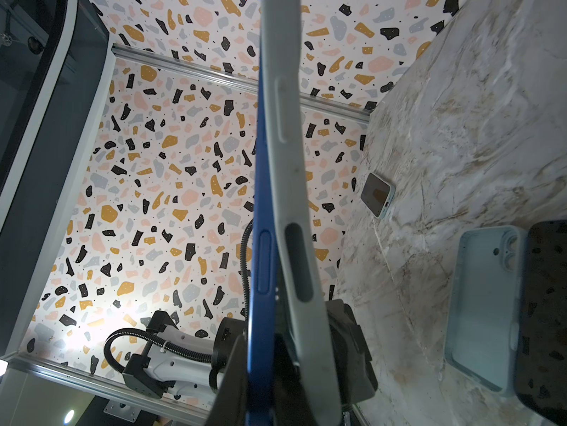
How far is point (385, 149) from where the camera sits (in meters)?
0.634

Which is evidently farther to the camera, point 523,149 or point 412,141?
point 412,141

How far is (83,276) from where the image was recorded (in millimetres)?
762

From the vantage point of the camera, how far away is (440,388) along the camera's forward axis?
0.998ft

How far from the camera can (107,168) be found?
81.8 cm

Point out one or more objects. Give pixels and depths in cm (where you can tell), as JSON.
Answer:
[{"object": "black phone", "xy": [565, 313]}, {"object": "pale grey case", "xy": [287, 185], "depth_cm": 6.4}, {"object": "empty pale blue case", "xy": [483, 306], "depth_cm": 28.1}]

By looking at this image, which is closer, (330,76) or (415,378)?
(415,378)

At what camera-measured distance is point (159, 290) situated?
773mm

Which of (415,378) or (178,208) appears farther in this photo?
(178,208)

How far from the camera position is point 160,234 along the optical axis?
0.801 m

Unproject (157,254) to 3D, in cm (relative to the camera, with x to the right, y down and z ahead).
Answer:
(-44.0, 13.3, 79.1)

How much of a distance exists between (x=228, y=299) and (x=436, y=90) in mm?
743

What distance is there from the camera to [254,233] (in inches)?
2.71

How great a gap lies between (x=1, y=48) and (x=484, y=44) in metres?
2.918

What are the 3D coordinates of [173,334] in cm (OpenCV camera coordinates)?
(-16.9, 17.2, 34.9)

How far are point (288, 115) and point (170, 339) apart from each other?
381mm

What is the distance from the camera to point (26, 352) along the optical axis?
69.9 cm

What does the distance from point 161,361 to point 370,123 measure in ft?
2.637
